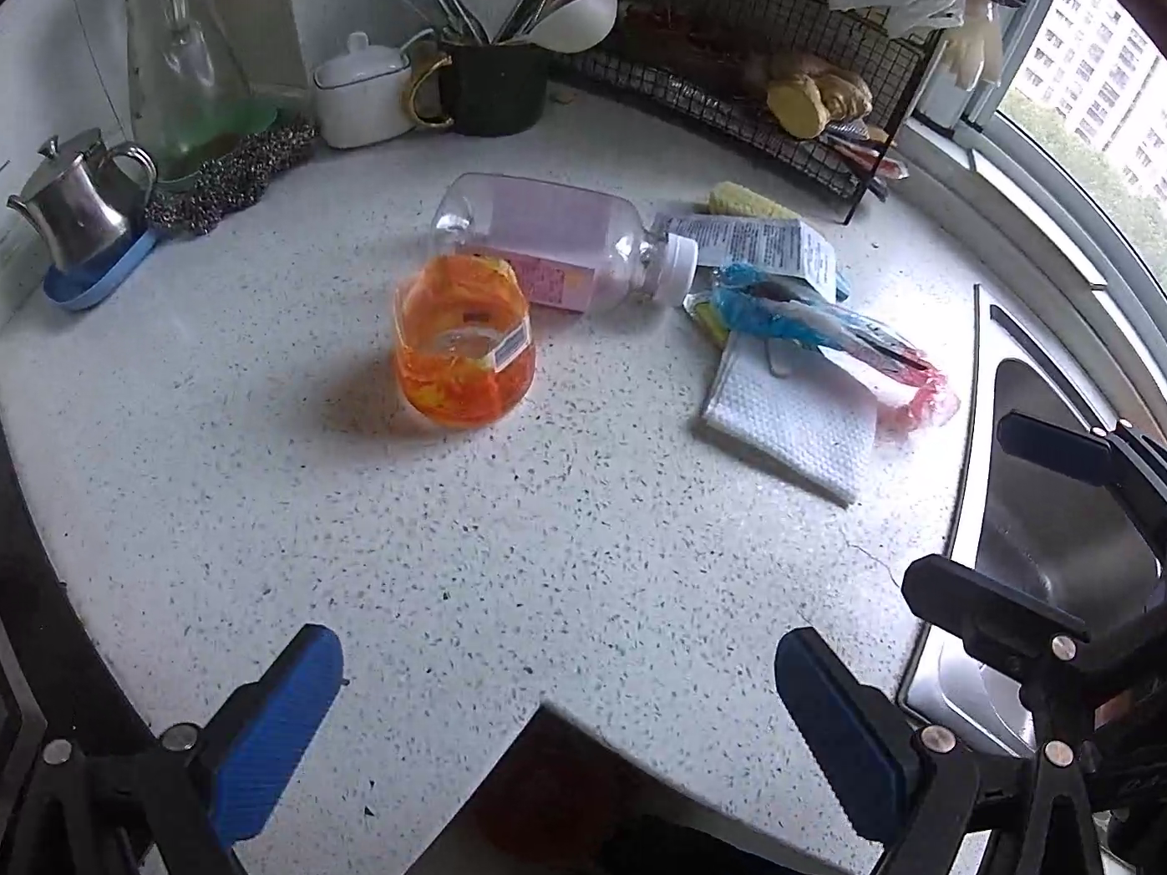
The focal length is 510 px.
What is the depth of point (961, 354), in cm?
29.0
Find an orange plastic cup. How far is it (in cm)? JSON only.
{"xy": [464, 357], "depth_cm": 18.7}
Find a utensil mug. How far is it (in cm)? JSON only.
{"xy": [494, 89], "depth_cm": 29.2}
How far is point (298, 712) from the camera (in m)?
0.080
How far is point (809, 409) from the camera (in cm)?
24.1
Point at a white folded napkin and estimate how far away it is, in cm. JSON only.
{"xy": [794, 428], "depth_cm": 23.5}
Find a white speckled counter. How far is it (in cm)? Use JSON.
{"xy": [464, 536], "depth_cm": 21.2}
